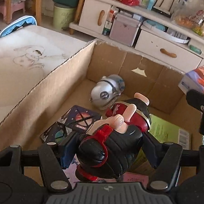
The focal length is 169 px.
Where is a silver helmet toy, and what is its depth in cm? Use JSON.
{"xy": [106, 93], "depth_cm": 26.8}
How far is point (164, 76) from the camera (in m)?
0.300
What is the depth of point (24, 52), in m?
0.373
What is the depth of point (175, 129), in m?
0.201
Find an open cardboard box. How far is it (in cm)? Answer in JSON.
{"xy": [46, 90], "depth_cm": 19.6}
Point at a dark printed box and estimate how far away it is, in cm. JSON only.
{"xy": [73, 125], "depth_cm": 19.8}
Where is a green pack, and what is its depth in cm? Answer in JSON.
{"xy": [168, 132], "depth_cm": 19.4}
